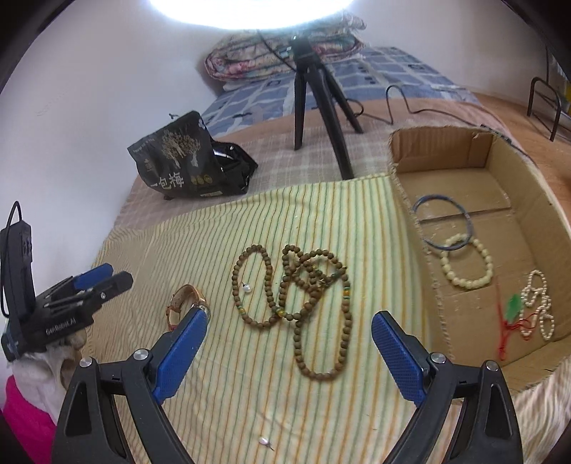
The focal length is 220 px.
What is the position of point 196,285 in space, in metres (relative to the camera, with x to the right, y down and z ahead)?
(-0.115, 0.047, 0.259)

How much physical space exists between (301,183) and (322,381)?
242 mm

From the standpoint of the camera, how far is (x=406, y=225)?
20.3cm

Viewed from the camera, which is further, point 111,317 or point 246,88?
point 246,88

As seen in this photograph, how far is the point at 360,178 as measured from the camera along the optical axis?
0.860 ft

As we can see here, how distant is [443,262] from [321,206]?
5.94 inches

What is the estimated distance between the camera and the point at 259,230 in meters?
0.267

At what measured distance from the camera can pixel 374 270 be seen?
0.194 m

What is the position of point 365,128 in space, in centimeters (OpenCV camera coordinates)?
(13.5, -20.6, 32.2)

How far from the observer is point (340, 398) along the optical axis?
0.146 meters

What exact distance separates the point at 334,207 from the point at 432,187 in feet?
0.406

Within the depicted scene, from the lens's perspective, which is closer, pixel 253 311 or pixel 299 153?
pixel 253 311

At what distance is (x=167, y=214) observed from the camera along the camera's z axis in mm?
374

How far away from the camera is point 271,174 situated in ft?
1.074

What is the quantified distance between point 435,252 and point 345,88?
0.554 metres

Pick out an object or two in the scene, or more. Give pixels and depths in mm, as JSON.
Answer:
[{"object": "cardboard box", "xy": [446, 150], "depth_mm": 197}, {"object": "wooden beads", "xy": [303, 296], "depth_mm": 206}]

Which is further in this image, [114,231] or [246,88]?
[246,88]

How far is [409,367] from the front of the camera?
6.4 cm
